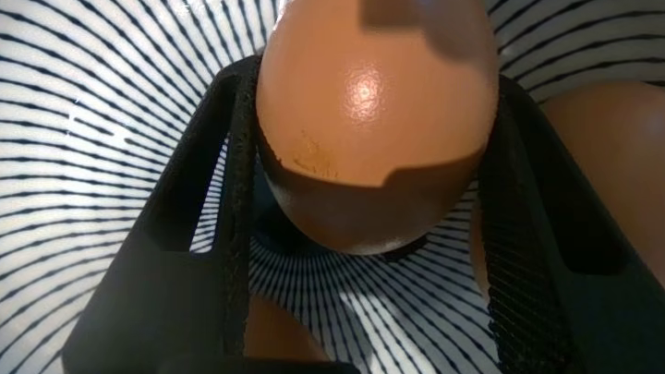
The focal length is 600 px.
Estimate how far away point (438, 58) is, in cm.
9.6
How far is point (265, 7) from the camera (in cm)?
13.6
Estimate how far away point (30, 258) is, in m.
0.142
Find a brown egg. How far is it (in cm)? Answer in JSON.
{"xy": [379, 58], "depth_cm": 9.4}
